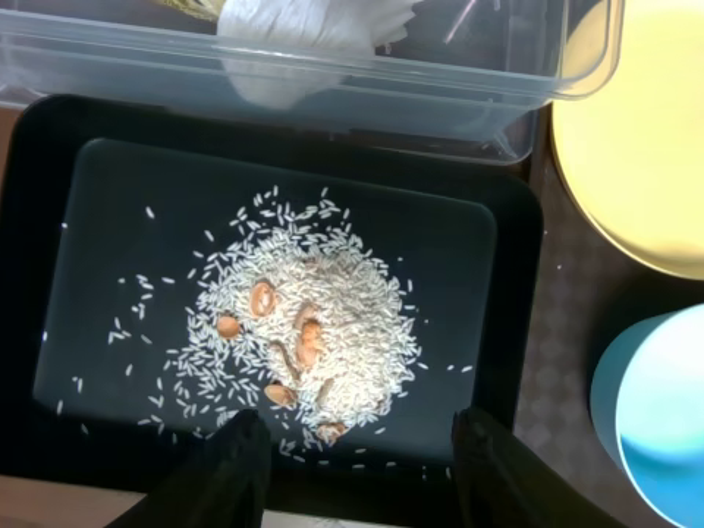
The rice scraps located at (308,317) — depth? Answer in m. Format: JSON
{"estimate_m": 0.268}

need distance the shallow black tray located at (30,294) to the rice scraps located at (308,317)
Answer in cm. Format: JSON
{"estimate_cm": 15.1}

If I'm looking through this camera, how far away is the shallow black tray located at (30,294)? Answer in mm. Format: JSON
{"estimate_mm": 256}

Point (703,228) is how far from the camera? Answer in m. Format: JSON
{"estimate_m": 0.288}

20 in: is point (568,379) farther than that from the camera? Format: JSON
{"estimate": false}

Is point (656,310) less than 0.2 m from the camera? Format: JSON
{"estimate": false}

